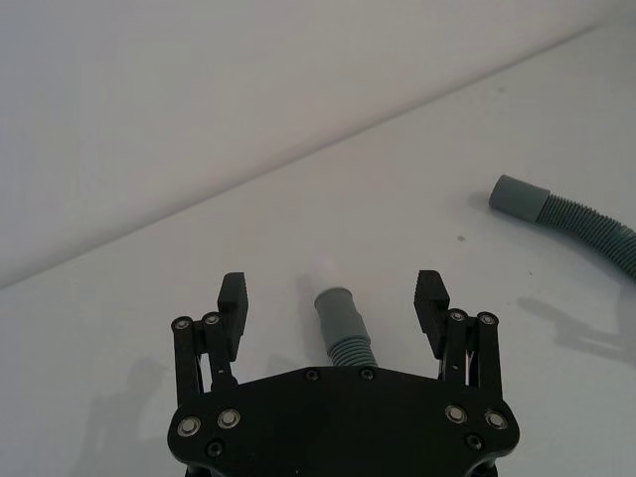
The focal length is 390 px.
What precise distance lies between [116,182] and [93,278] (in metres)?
0.071

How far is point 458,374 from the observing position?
0.124 metres

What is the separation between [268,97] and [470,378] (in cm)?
26.9

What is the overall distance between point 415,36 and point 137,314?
369mm

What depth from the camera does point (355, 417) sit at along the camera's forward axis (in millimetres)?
96

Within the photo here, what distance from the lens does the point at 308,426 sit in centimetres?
9.4

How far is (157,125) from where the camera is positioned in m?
0.272

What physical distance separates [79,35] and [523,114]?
18.00 inches

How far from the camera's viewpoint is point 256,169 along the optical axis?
0.366 m

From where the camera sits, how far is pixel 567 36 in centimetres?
60.8

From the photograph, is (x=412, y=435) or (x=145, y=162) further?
(x=145, y=162)

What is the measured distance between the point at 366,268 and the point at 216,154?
15.5 centimetres

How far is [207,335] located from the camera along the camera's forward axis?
137 millimetres

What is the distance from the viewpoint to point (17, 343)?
9.45 inches

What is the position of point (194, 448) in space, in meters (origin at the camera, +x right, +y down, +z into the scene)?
(-0.029, 0.049, 0.090)

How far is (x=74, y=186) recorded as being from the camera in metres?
0.259

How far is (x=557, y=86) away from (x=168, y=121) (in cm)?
50.7

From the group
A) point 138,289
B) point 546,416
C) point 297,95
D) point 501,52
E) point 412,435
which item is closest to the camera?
point 412,435

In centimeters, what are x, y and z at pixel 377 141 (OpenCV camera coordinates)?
(6.3, -10.4, 41.3)

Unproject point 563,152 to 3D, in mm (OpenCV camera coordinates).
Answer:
(261, -92, 410)

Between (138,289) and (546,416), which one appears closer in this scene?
(546,416)

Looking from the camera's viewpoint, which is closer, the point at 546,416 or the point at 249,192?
the point at 546,416

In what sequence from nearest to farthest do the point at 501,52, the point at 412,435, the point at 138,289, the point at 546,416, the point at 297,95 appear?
the point at 412,435 → the point at 546,416 → the point at 138,289 → the point at 297,95 → the point at 501,52
